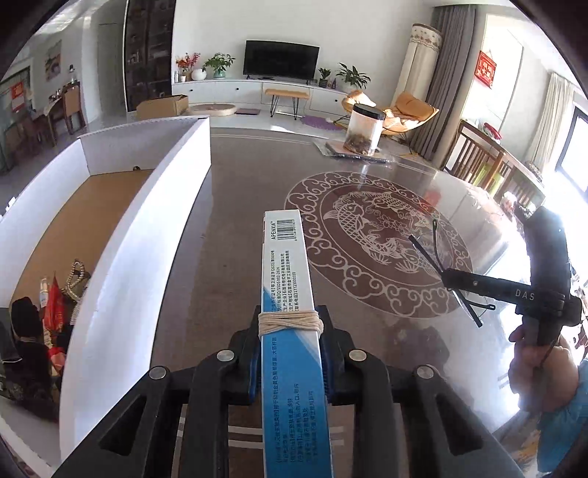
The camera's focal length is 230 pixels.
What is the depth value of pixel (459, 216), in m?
0.42 m
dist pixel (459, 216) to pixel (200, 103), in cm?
304 cm
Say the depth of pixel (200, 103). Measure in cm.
228 cm
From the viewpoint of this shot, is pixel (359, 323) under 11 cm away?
no
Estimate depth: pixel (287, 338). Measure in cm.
8 cm
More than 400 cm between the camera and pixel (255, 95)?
no
